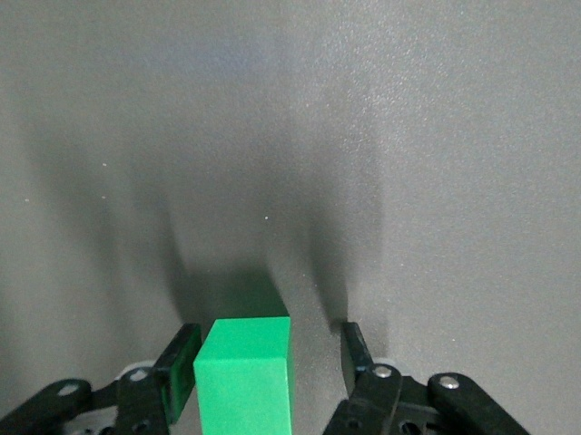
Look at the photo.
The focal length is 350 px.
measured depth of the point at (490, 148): 0.140 m.
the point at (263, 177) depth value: 0.144 m.
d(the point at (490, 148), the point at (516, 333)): 0.083 m.
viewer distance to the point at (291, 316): 0.155 m.
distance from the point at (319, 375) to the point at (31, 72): 0.174 m.
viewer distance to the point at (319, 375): 0.160 m.
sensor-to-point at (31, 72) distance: 0.137 m.
